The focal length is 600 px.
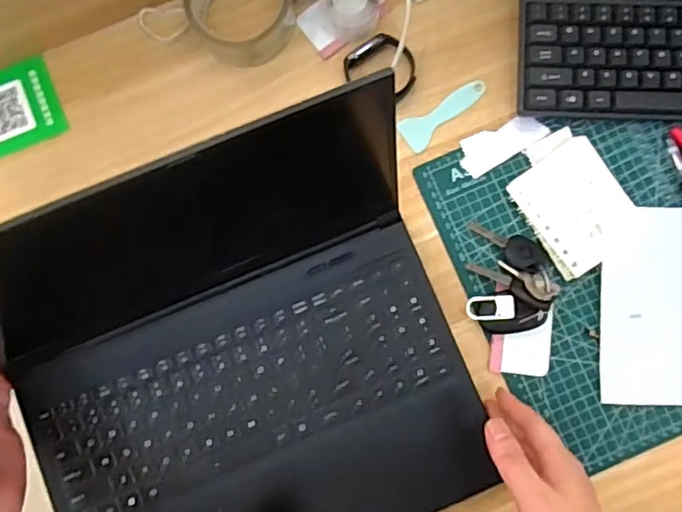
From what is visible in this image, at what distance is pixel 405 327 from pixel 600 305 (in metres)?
0.170

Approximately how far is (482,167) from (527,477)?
0.256 metres

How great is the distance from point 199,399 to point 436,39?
379 millimetres

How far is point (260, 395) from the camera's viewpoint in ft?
1.669

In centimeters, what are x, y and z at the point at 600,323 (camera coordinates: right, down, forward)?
(22.4, 5.7, 51.4)

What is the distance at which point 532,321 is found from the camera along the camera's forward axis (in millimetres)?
511

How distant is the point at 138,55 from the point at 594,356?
48.6 centimetres

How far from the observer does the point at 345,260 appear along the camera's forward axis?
0.513m

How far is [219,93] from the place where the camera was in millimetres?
542

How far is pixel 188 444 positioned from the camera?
50.6cm

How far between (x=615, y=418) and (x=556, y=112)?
0.873 ft

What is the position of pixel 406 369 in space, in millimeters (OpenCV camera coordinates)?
(55, 93, 506)

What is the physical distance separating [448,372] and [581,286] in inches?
5.51

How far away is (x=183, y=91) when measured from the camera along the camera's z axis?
542 mm

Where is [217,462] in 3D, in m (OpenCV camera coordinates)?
(-0.100, 0.167, 0.506)

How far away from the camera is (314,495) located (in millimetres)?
517

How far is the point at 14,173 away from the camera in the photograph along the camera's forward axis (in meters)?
0.535

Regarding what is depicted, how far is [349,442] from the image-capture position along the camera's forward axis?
0.512 metres
